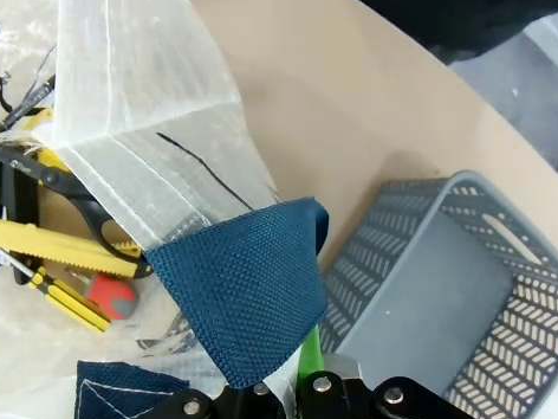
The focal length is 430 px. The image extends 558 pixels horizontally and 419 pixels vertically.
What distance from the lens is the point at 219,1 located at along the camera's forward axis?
0.371m

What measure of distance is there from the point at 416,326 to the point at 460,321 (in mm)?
52

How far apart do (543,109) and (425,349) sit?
1.227 metres

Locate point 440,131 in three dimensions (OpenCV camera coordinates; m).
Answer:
(0.159, -0.077, 0.402)

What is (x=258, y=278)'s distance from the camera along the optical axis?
106mm

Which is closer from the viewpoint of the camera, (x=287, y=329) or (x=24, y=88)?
(x=287, y=329)

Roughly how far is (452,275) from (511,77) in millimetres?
1131

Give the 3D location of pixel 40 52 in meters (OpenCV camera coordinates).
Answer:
(-0.199, -0.137, 0.312)

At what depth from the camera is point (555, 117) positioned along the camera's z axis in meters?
1.256

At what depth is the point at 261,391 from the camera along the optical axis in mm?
101

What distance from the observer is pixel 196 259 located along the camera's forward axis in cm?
9.7

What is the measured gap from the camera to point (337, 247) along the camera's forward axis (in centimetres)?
38.7

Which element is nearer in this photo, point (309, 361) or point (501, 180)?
point (309, 361)

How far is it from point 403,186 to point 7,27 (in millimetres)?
368

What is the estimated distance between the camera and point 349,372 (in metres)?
0.115

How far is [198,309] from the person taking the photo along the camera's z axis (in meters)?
0.095

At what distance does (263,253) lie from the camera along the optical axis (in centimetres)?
10.9

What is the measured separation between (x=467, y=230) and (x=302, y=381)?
1.120ft

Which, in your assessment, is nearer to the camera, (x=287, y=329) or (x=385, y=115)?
(x=287, y=329)

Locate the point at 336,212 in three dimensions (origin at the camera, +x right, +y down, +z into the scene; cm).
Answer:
(5.3, 0.2, 39.2)

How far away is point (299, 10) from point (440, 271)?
28.5cm
